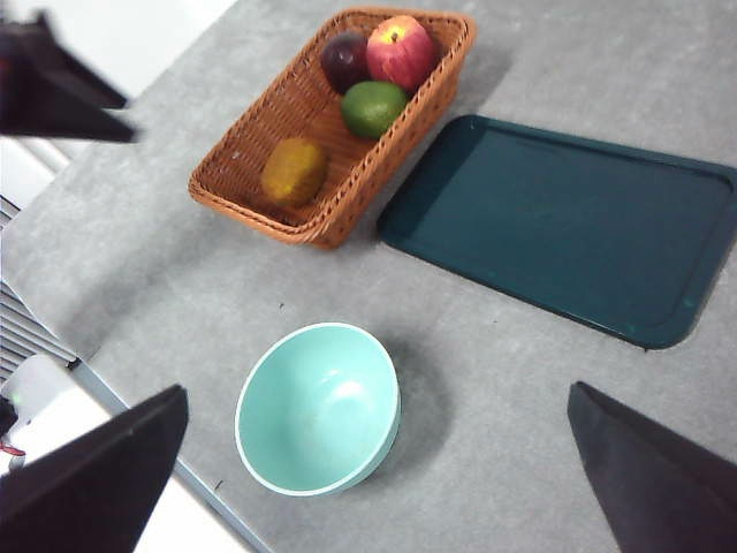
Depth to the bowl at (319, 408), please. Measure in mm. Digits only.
409
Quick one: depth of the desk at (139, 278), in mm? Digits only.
571
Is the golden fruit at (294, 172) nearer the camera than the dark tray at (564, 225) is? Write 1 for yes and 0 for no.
0
